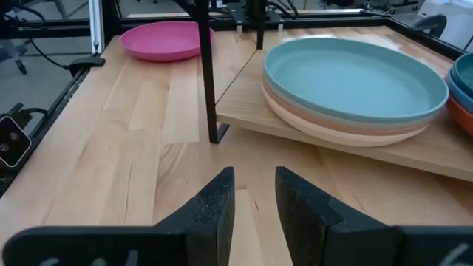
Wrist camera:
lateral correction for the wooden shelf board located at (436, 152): Right
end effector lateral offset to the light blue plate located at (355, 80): Right 133 millimeters
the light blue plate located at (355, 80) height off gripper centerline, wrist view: Up 16 millimeters
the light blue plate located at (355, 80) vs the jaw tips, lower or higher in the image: Higher
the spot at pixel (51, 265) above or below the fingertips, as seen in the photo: Below
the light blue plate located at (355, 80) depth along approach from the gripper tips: 193 millimeters
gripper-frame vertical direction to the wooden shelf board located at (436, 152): Down
